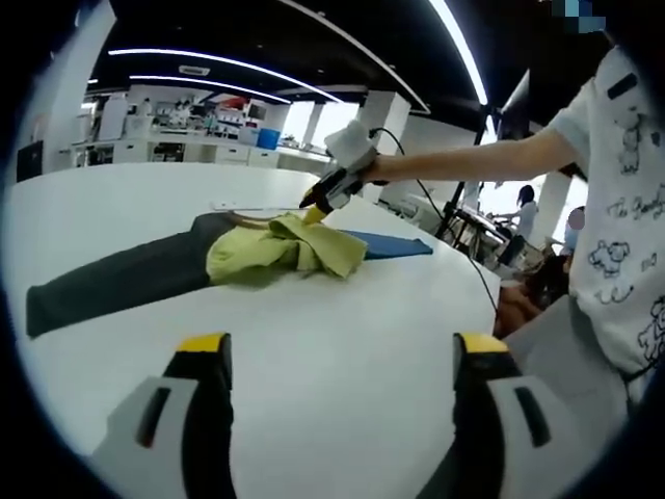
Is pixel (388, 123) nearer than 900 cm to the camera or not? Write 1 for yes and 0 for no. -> 1
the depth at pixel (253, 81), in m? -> 4.791 m.
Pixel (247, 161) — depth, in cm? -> 221.7 cm.
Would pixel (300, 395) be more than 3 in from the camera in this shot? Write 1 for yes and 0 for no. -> 1
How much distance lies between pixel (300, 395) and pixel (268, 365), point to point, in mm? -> 43 mm.
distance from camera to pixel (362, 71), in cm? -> 330.1 cm.
